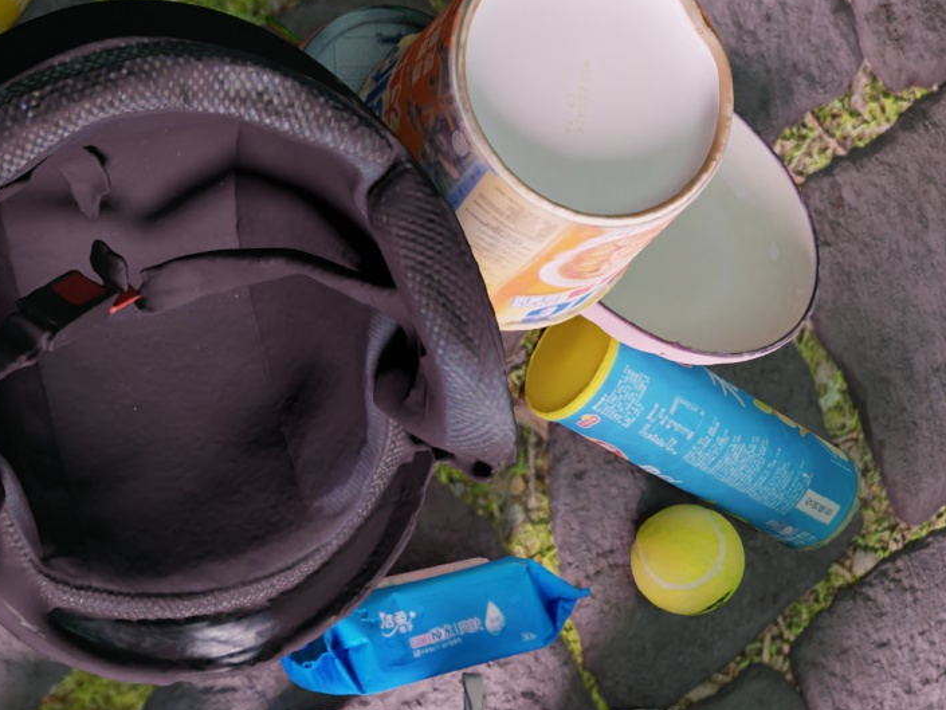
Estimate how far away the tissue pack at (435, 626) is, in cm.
63.5
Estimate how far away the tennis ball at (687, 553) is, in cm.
72.5
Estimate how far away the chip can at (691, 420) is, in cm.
71.3
